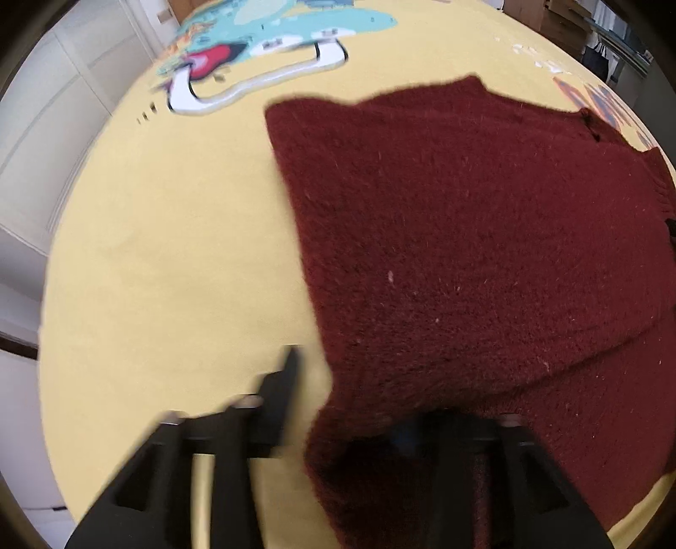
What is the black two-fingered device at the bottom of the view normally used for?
It is used for gripping and picking things up.
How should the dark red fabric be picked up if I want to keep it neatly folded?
Support all the layers together, gently.
Find the depth of the surface at 322,134. Give it in centimeters.
12.5 centimeters
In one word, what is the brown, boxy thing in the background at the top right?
Box
Estimate the distance between the camera and the spot @ 464,253. Give it in centimeters.
10.7 centimeters
